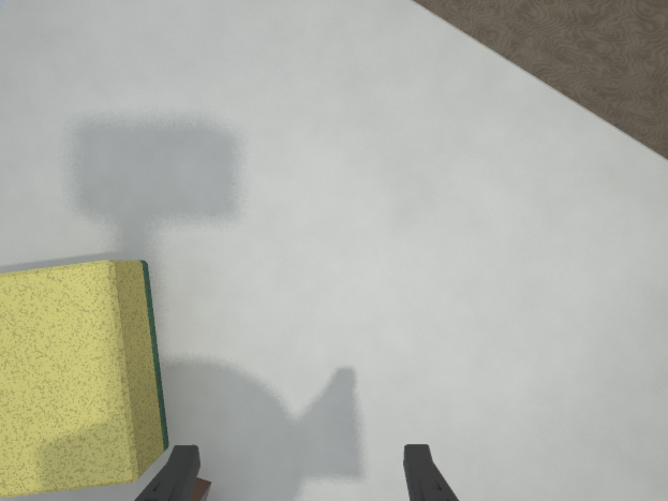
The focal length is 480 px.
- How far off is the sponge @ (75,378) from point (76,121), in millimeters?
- 134 mm.
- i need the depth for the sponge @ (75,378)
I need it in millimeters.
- 213 mm.
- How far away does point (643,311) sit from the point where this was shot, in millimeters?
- 244 mm.
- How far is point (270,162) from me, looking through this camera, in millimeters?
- 251 mm.
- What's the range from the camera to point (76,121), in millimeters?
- 255 mm.
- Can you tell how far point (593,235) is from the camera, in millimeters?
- 245 mm.
